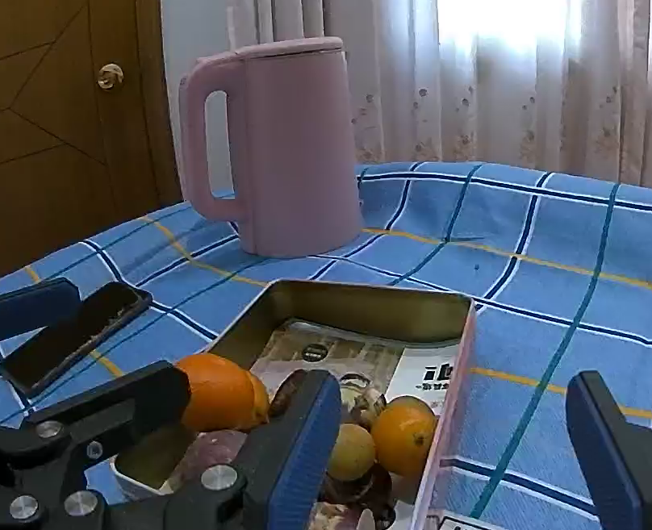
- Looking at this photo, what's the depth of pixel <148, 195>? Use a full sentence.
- Seen from the camera, pixel <148, 195> lies at a depth of 1.164 metres.
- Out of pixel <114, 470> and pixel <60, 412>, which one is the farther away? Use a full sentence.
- Between pixel <114, 470> and pixel <60, 412>, the greater distance from the camera belongs to pixel <114, 470>.
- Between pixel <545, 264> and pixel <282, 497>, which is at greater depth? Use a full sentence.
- Of pixel <545, 264> and pixel <282, 497>, the one sitting further away is pixel <545, 264>.
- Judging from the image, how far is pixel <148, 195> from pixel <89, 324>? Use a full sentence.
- From pixel <148, 195> to pixel <89, 324> it is 0.805 metres.
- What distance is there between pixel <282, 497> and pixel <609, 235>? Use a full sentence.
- The straight-line distance between pixel <282, 497> and pixel <609, 235> is 0.416 metres.
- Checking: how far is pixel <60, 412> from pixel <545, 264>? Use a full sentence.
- The 3D distance between pixel <60, 412> and pixel <545, 264> comes to 0.407 metres.
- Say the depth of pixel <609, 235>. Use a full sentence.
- From the viewpoint of this photo, pixel <609, 235> is 0.395 metres away.
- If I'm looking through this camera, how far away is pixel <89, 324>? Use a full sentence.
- Pixel <89, 324> has a depth from the camera of 0.421 metres.
